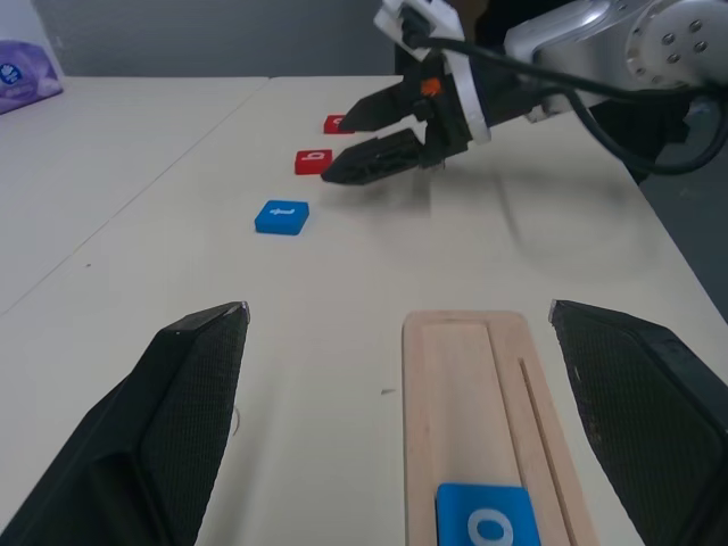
[INFO] the point at x=112, y=455 range from camera: 2.3 in
[INFO] the point at x=245, y=248 depth (from camera): 12.8 in
[INFO] the point at x=491, y=208/the point at x=380, y=472 farther from lens: the point at x=491, y=208
[INFO] the point at x=133, y=206 distance from lens: 15.2 in
[INFO] line length the point at x=112, y=455 to the point at x=245, y=248: 10.9 in
[INFO] the point at x=514, y=396 depth from viewpoint: 8.4 in
[INFO] depth to the point at x=370, y=239: 12.8 in
[INFO] the point at x=370, y=239 / the point at x=133, y=206 distance: 8.5 in
